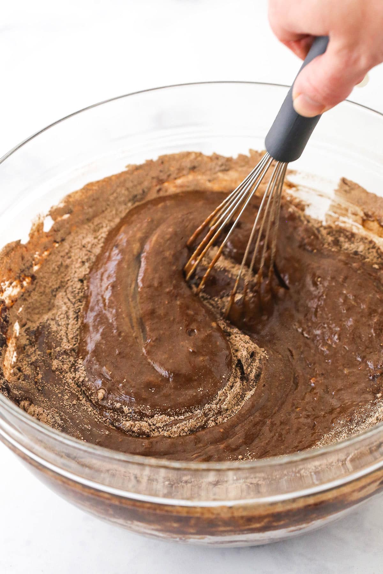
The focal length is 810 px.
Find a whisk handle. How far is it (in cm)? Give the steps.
Location: (291, 121)
Edge pixels: (280, 160), (321, 36)
Size in the image = sqrt((321 - 280)**2 + (160 - 36)**2) = 131 px
Actual size ~ 8.5 cm
Depth = focal length * actual size / size in the image = 810 * 8.5 / 131 = 52.6 cm
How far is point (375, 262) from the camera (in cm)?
67.4
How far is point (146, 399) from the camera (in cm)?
56.9
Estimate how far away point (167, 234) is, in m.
0.647
